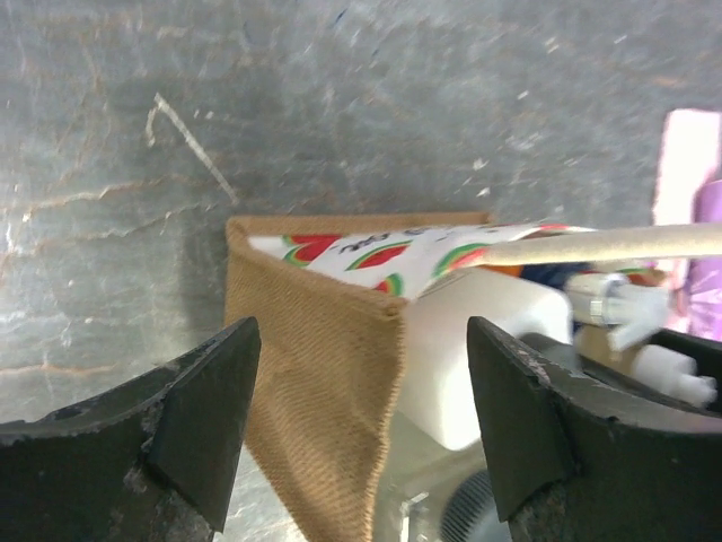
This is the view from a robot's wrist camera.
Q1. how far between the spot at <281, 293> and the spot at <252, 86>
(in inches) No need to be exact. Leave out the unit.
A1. 5

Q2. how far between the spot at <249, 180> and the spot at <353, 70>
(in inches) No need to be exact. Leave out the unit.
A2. 4

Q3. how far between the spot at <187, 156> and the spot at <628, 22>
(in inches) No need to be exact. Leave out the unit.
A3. 17

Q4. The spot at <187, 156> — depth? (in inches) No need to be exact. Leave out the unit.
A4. 10

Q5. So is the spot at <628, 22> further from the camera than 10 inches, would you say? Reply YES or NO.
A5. YES

